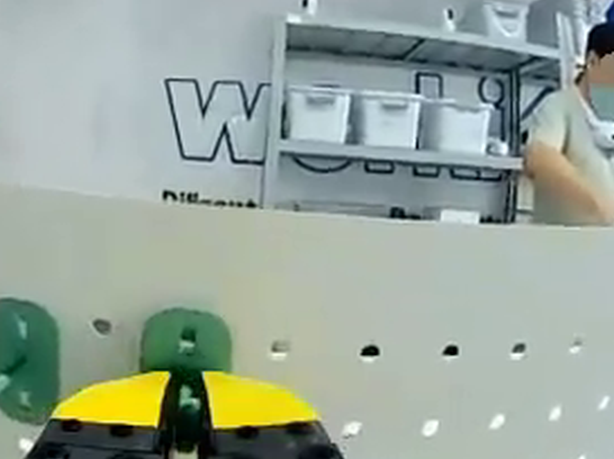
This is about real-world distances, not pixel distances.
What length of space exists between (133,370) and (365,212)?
2582mm

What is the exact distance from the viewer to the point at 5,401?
4.94 inches

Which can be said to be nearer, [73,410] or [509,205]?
[73,410]

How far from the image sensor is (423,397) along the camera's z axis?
0.14 metres

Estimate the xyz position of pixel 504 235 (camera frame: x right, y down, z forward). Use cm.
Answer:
(6.0, 0.4, 13.5)

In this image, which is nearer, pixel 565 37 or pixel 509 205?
pixel 565 37

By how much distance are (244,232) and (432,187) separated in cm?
271.9

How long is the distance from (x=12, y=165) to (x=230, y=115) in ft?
4.11

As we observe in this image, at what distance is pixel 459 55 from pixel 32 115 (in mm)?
2362

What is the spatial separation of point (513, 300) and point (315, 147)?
1905 mm

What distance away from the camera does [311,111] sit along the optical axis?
1990mm

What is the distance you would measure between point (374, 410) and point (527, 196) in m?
2.84

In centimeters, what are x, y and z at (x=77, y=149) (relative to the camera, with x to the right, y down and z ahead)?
(-120.0, -40.7, 227.6)

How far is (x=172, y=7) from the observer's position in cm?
241.1

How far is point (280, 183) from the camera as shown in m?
2.60

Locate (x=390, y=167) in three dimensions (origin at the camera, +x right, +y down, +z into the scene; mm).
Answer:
(481, -336, 2688)

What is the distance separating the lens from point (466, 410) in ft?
0.46

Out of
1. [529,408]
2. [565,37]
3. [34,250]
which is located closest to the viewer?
[34,250]

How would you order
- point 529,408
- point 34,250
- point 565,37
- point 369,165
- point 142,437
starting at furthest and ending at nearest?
point 369,165
point 565,37
point 529,408
point 34,250
point 142,437

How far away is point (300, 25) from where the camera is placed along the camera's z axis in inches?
78.19

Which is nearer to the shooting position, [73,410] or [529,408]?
[73,410]

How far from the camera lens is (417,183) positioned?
2.71 meters

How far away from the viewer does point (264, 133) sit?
2577 millimetres
